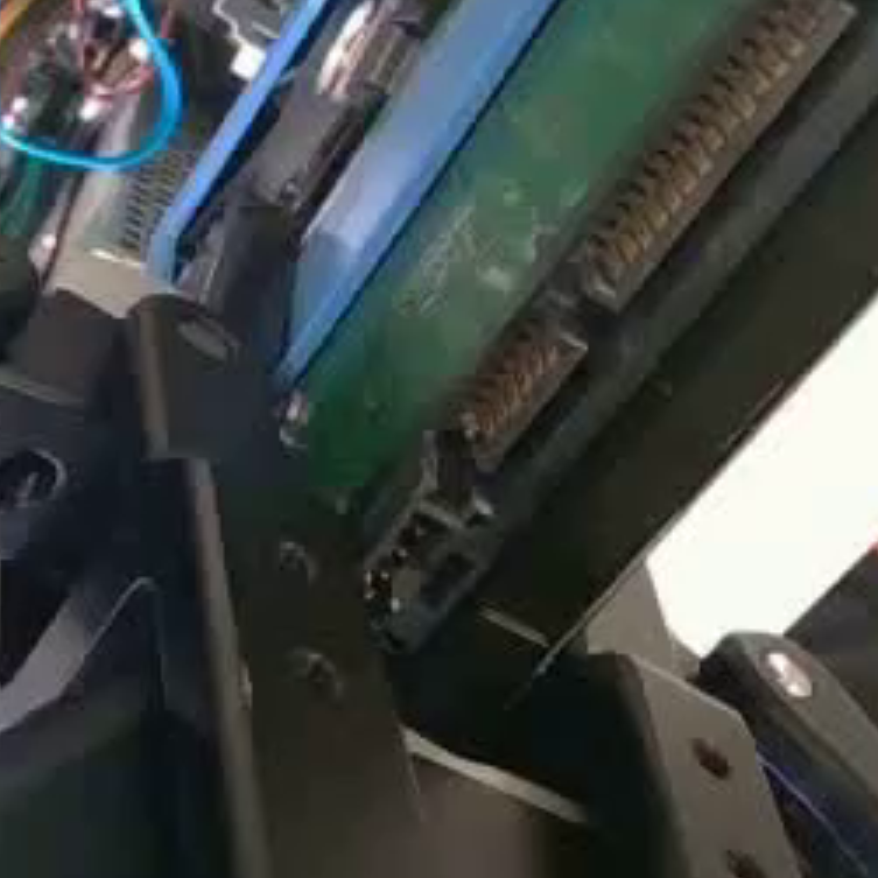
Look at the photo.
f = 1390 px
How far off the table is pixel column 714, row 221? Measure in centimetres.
34.1
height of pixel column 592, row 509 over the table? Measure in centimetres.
34.4
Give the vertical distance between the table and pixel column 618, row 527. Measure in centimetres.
34.4
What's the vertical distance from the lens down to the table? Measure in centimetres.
42.9
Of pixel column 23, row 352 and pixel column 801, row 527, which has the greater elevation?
pixel column 23, row 352
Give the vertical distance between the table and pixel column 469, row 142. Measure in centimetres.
31.0
